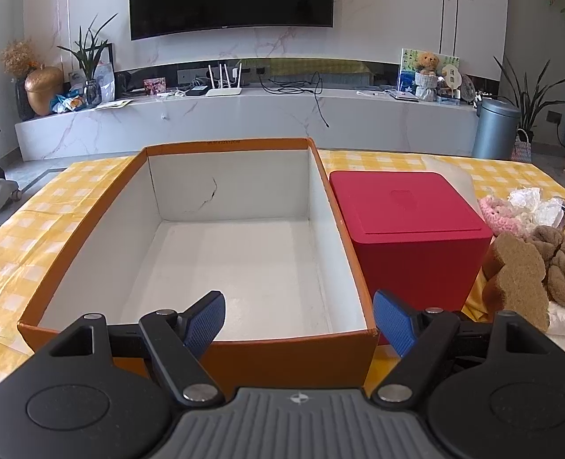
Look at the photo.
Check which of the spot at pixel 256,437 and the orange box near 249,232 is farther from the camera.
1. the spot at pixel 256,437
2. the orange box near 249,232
2. the orange box near 249,232

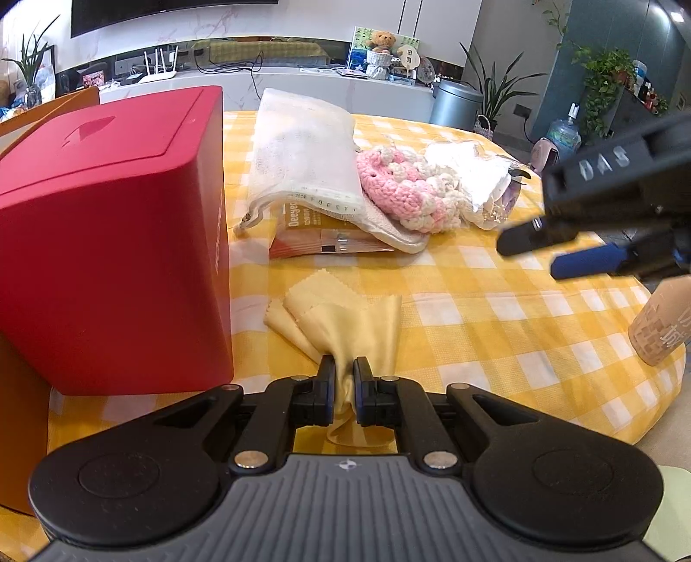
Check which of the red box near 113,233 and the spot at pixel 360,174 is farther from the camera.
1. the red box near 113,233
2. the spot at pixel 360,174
2. the spot at pixel 360,174

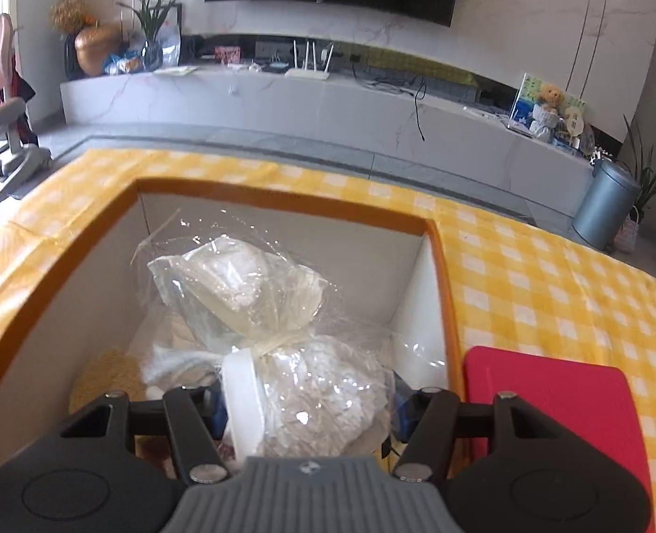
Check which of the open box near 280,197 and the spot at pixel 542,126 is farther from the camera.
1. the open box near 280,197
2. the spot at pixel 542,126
2. the spot at pixel 542,126

